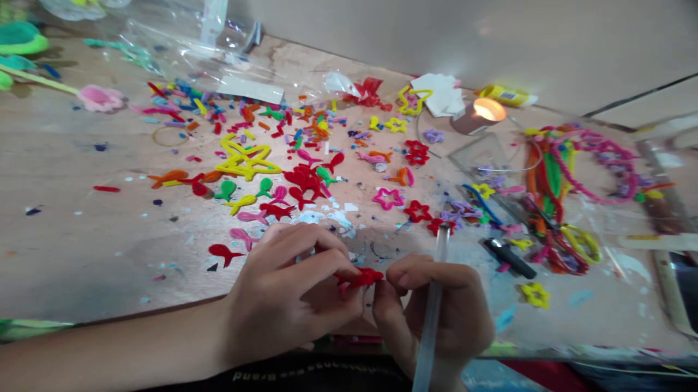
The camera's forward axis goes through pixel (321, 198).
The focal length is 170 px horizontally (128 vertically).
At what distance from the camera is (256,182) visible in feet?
0.745

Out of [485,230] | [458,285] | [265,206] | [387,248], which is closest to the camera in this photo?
[458,285]

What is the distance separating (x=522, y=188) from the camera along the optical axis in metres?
0.280

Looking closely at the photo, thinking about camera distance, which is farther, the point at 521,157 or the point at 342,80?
the point at 521,157

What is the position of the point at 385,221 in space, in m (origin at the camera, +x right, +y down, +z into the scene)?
(0.088, 0.043, 0.240)

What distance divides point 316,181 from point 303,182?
0.017 meters

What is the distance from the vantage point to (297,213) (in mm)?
222

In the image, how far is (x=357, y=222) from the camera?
23.2 centimetres

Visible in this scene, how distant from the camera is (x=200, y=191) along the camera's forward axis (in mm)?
196

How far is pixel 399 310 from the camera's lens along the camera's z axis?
0.110m

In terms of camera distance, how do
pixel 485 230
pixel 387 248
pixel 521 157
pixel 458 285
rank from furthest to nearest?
1. pixel 521 157
2. pixel 485 230
3. pixel 387 248
4. pixel 458 285

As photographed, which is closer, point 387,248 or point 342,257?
point 342,257

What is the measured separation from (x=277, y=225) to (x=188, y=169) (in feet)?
0.535

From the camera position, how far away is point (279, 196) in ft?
0.720

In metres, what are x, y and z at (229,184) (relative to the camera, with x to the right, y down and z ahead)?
(-0.112, -0.022, 0.212)

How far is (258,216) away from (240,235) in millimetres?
34

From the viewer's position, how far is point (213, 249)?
18.7cm

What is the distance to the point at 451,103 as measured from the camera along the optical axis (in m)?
0.323

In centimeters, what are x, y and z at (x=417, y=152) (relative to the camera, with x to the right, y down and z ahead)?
(15.4, -9.9, 28.0)

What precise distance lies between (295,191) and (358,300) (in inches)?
6.27

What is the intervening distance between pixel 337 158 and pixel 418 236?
0.604ft

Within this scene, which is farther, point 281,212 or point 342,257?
point 281,212

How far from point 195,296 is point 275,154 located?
0.236 m
